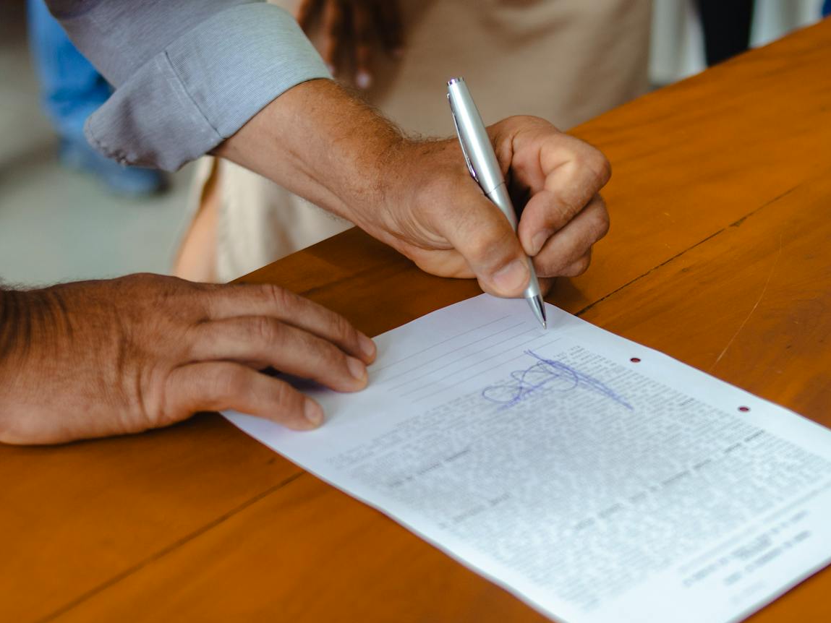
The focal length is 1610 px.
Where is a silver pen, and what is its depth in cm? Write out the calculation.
Position in the image: (488, 173)
Edge pixels: (450, 80), (543, 325)
Apparent size = √((543 - 450)² + (325 - 80)²) = 262 px
Real size ≈ 13.5 cm
Distance from the camera = focal length · real size / apparent size = 1610 · 13.5 / 262 = 83.0 cm
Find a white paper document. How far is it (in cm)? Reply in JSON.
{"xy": [597, 475], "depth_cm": 70.9}
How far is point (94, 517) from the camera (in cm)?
70.5
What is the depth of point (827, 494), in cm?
69.4
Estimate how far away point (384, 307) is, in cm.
85.9
